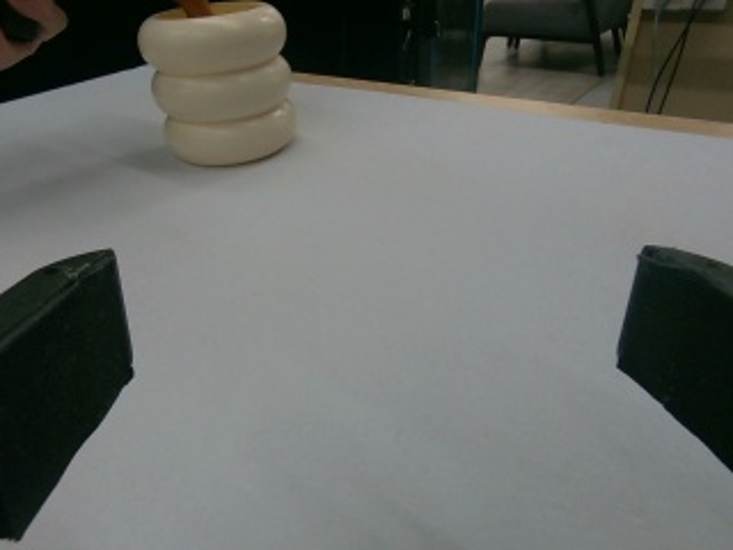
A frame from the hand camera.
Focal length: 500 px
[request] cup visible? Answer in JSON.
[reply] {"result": true}
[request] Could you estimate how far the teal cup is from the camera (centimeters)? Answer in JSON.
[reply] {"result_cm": null}
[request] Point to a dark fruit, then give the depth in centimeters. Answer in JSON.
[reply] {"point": null, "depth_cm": null}
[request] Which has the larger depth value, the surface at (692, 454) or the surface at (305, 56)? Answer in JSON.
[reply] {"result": "surface at (305, 56)"}
